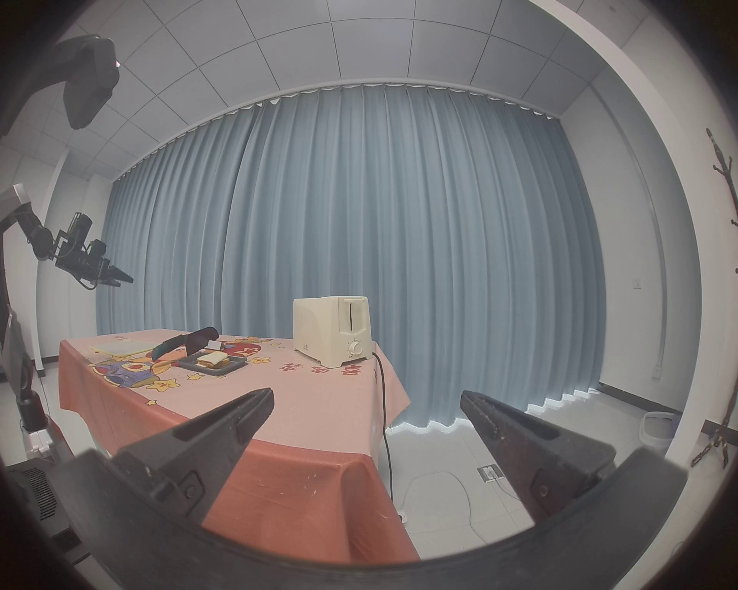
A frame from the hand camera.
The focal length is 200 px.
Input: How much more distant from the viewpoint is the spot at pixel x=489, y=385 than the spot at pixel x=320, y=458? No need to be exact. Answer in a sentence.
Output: The spot at pixel x=489, y=385 is farther from the camera than the spot at pixel x=320, y=458 by 1.0 m.
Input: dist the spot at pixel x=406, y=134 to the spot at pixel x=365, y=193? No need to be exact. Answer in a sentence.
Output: Measured in 3D, the distance from the spot at pixel x=406, y=134 to the spot at pixel x=365, y=193 is 0.6 m.
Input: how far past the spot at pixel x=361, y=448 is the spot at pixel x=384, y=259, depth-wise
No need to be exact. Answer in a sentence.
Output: Taking the spot at pixel x=361, y=448 as the reference, the spot at pixel x=384, y=259 is farther away by 1.1 m.
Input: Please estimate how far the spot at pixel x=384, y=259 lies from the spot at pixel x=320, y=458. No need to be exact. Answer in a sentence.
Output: A string stretched from the spot at pixel x=384, y=259 to the spot at pixel x=320, y=458 would measure 1.2 m.
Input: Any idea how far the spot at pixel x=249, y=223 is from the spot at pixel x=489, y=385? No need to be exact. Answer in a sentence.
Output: The distance separating the spot at pixel x=249, y=223 and the spot at pixel x=489, y=385 is roughly 2.1 m.
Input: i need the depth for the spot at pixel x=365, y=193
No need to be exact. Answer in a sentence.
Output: The distance from the camera to the spot at pixel x=365, y=193 is 1.3 m.
